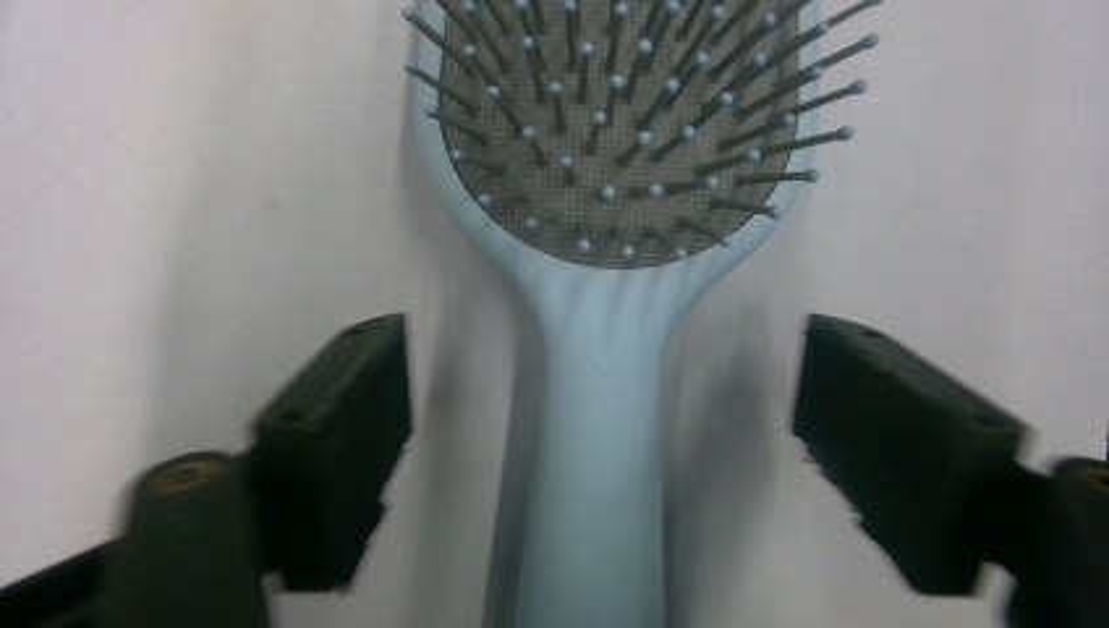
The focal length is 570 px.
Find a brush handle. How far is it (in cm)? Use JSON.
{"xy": [589, 579], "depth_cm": 9.0}
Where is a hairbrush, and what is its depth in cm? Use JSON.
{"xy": [618, 137], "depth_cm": 8.7}
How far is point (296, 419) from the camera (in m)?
0.062
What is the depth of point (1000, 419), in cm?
6.1
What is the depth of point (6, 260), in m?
0.117
